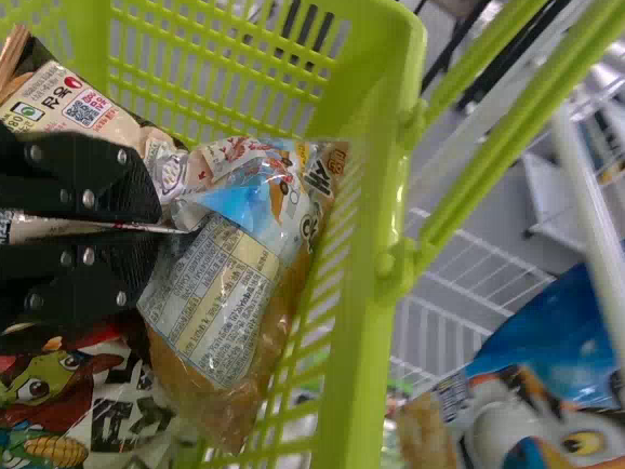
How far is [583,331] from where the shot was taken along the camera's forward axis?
0.295 metres

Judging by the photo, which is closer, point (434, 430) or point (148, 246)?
point (148, 246)

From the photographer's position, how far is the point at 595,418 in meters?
0.276

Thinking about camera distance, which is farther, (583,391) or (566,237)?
(566,237)

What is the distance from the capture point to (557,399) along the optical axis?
296mm

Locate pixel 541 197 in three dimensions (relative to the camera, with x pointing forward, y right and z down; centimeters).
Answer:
(201.9, 108.1, -17.8)

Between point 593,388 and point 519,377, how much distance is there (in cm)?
5.1

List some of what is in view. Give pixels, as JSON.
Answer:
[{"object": "pale label", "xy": [210, 313]}]

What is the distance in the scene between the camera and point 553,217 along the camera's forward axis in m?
1.958

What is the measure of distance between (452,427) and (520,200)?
6.504 ft

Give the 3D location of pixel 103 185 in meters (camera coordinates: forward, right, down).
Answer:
(0.133, -0.066, -0.016)

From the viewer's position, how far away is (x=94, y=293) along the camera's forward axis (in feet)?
0.435

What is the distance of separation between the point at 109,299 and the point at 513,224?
6.827 ft

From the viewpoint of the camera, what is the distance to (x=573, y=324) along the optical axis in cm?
30.3

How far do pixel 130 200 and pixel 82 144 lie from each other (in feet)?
0.093

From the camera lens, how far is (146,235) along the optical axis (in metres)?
0.157

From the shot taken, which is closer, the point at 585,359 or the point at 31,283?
the point at 31,283

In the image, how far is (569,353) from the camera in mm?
299
